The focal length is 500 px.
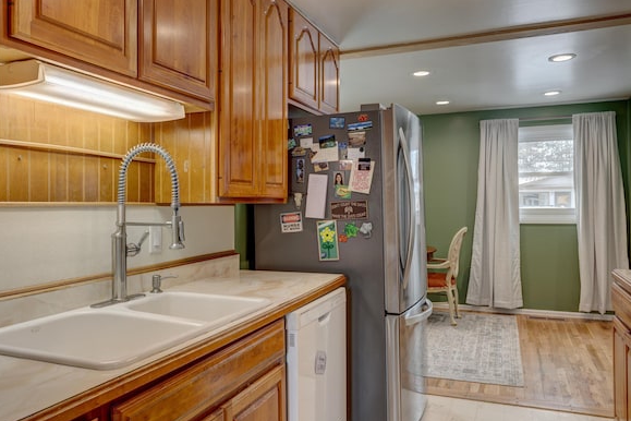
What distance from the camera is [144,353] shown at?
3.88 ft

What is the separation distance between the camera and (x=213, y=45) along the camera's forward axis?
6.44 feet

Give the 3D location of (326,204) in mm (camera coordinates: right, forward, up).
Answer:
(58, 2667, 32)

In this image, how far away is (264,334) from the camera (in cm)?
171

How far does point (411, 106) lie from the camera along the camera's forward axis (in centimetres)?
552

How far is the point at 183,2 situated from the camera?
1786 millimetres

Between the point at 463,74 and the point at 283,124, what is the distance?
2205mm

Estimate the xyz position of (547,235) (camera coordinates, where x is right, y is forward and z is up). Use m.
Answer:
(2.55, 5.56, -0.27)

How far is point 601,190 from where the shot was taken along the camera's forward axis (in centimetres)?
524

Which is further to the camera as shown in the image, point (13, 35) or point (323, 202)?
point (323, 202)

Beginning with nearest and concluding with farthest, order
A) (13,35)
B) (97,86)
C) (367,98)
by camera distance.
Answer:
(13,35) < (97,86) < (367,98)

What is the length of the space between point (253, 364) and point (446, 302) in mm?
4712

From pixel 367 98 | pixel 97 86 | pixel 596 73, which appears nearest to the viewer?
pixel 97 86

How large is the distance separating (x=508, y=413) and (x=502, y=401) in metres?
0.17

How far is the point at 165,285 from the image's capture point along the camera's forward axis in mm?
2159

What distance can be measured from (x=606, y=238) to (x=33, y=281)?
534 centimetres

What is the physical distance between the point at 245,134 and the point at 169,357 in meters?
1.19

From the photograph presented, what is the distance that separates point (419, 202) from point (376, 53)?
1.10 meters

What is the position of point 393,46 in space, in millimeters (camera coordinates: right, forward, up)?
(498, 3209, 1042)

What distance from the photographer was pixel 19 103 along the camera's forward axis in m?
1.57

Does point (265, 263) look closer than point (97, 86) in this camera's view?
No

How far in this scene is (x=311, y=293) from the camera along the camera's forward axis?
6.86 ft

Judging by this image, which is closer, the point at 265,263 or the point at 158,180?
the point at 158,180
